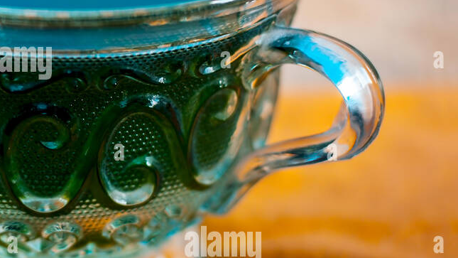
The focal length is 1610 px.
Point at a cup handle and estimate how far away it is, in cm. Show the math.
Location: (339, 74)
Endpoints: (297, 165), (337, 40)
Size in the image = sqrt((337 - 297)^2 + (165 - 40)^2) = 131 px
Physical size: about 2.3 cm
Depth = focal length * physical size / size in the image = 1610 * 2.3 / 131 = 28.3 cm
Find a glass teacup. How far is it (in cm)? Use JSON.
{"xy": [99, 108], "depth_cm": 27.2}
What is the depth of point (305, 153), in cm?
29.0
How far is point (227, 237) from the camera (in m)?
0.329
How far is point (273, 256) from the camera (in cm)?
32.0
